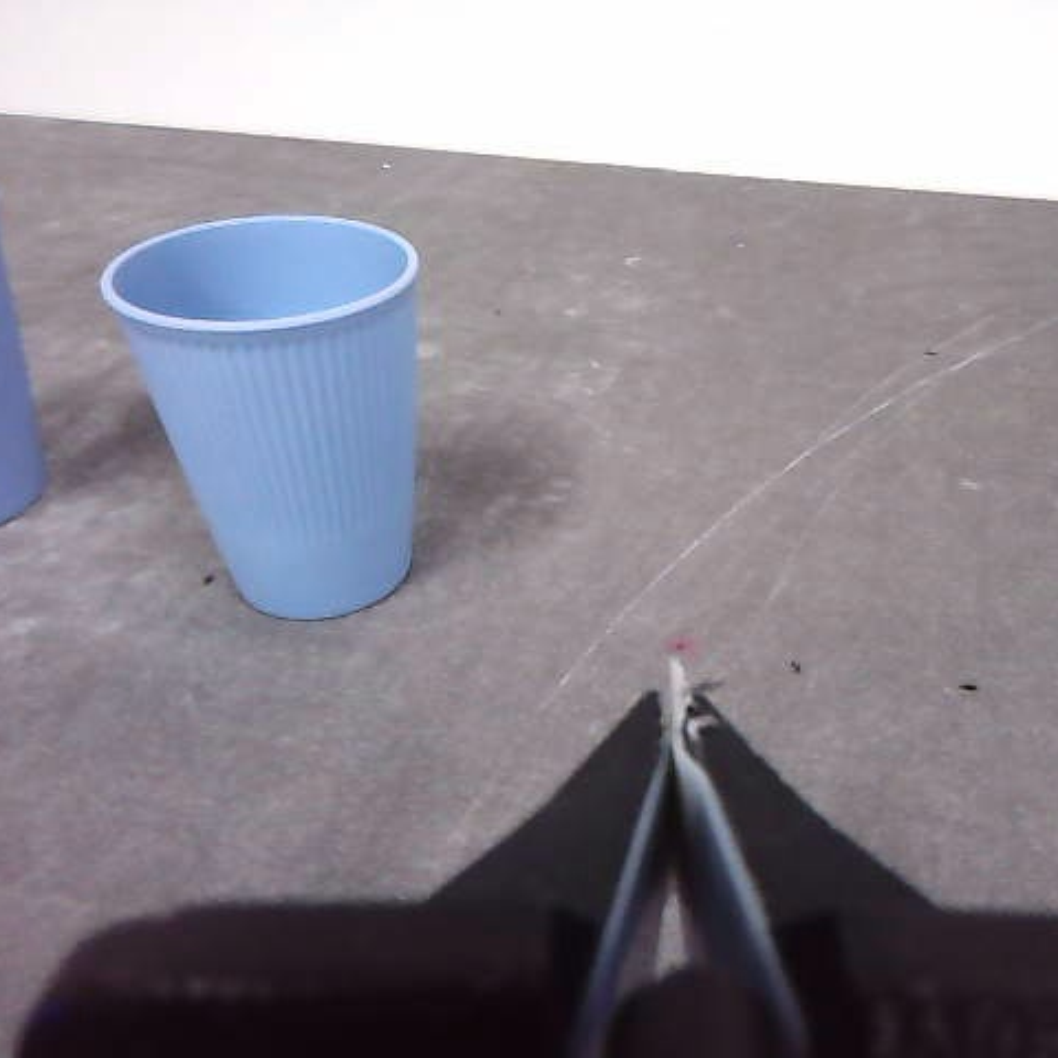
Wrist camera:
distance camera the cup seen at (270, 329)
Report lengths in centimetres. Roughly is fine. 25
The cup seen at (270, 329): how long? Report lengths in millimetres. 120
